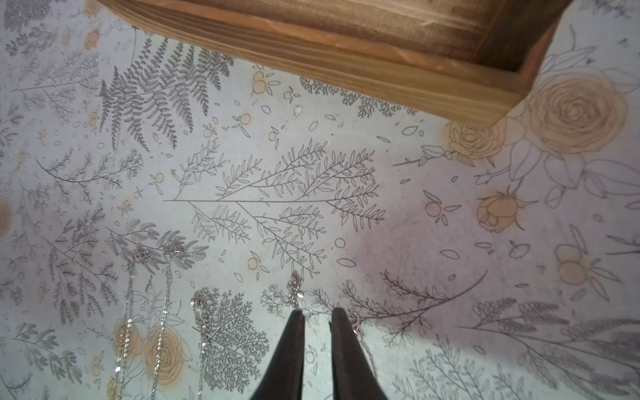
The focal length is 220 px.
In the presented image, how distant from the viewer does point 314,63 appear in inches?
4.97

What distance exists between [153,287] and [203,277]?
42 mm

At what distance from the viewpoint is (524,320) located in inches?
4.59

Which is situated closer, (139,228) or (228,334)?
(228,334)

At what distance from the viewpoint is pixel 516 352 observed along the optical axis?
11.6 centimetres

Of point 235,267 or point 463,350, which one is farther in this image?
point 235,267

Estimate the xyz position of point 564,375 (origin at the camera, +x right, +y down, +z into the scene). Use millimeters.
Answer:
(124, 84, 112)

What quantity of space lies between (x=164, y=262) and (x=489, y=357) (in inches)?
8.26

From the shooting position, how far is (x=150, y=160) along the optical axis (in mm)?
172

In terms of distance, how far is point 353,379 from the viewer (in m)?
0.061

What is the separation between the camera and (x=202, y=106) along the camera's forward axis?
16.6 centimetres

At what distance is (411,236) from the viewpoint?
131 millimetres

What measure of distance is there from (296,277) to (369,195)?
0.066 metres

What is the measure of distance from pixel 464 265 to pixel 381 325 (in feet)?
0.183

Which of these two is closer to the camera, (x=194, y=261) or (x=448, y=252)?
(x=448, y=252)

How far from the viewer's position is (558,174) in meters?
0.118

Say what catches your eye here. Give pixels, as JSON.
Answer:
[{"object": "chain", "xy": [294, 290]}]

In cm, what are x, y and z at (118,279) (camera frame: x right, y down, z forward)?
(-15.0, 5.9, 17.0)
